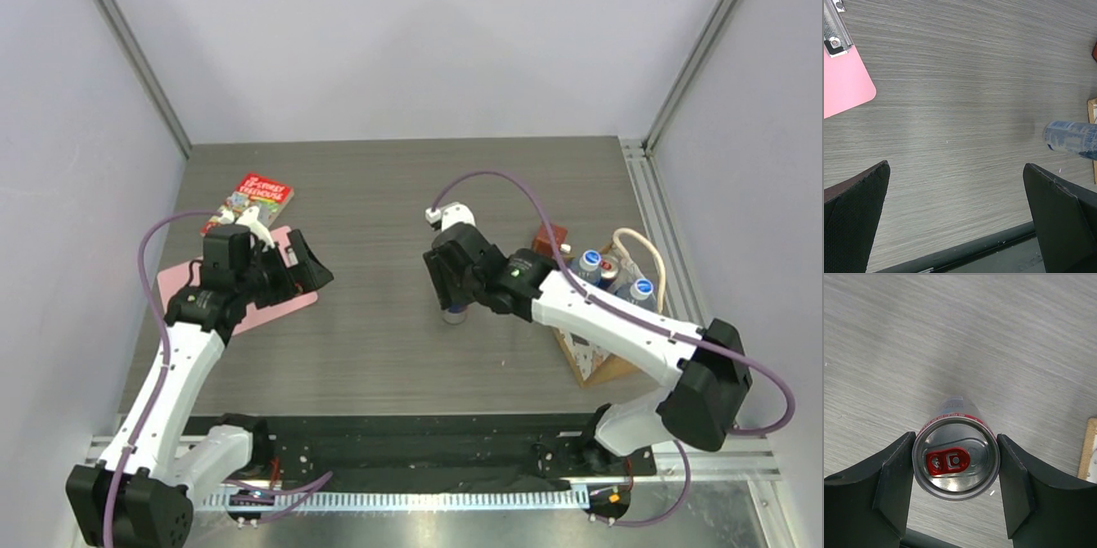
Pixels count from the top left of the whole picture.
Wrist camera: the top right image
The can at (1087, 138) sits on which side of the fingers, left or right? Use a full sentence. Compared with the jaws, the can at (1087, 138) is off to the right.
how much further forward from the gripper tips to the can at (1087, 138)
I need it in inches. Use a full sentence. Depth-wise, along the approach, the can at (1087, 138) lies in front of the fingers by 4.5 inches.
